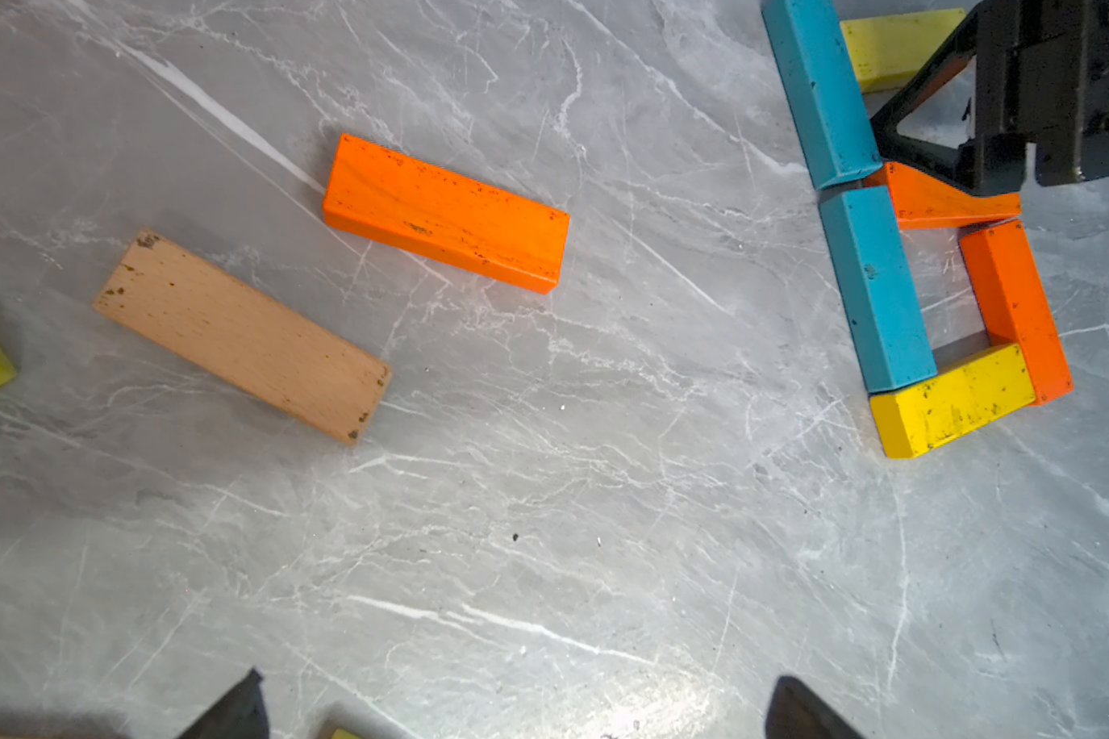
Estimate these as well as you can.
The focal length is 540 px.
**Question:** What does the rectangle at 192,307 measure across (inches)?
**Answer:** About 1.1 inches.

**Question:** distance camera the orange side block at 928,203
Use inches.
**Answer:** It's roughly 10.5 inches from the lens.

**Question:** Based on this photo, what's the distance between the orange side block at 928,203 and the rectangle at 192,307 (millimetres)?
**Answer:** The distance is about 327 millimetres.

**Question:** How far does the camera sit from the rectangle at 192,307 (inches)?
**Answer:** Looks like 6.8 inches.

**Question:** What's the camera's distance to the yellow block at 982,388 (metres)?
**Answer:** 0.262 metres.

